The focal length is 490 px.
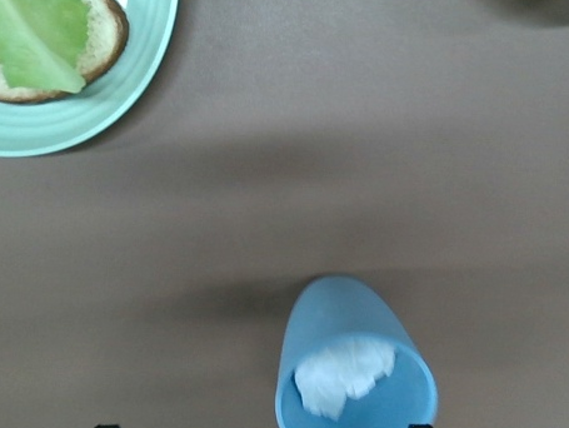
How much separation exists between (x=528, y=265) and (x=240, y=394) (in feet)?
0.72

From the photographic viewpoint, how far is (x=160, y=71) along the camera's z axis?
0.943ft

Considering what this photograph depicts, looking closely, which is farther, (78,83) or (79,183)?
(79,183)

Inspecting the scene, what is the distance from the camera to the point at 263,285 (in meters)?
0.32

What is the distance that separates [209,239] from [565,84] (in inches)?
9.35

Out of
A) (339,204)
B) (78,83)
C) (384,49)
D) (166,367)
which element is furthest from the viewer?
(166,367)

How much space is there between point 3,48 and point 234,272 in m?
0.17

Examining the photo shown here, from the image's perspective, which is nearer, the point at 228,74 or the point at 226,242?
the point at 228,74

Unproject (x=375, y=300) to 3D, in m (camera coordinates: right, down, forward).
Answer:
(0.054, 0.052, 0.282)

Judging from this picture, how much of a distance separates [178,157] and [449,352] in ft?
0.75

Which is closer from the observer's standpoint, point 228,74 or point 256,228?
point 228,74

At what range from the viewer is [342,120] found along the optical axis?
0.29m

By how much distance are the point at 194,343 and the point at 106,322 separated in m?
0.06

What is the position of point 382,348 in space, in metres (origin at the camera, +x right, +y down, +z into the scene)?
(0.058, 0.080, 0.281)

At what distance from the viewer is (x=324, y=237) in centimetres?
31.4

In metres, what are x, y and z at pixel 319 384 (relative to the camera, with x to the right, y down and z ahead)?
(0.021, 0.100, 0.278)

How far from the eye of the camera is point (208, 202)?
307 millimetres

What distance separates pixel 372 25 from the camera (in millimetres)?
282

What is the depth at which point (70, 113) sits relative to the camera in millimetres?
283

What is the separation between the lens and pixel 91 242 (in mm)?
313

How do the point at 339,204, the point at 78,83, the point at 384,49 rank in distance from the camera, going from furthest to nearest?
the point at 339,204 → the point at 384,49 → the point at 78,83

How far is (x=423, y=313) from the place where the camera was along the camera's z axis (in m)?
0.33

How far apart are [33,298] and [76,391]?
0.249 feet
